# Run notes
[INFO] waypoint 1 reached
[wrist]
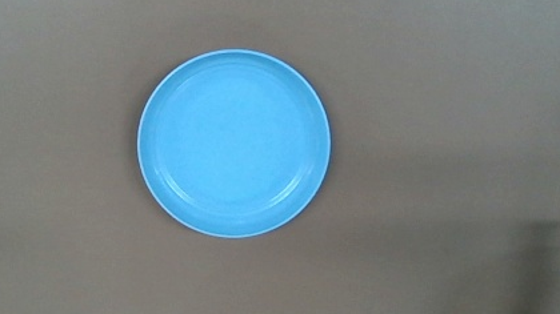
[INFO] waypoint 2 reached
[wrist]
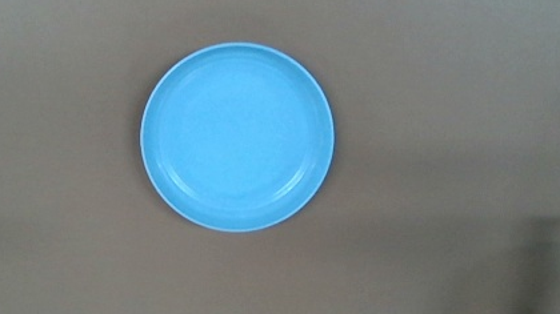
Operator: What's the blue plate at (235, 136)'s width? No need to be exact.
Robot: 20 cm
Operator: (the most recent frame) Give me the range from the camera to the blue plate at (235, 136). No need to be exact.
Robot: 55 cm
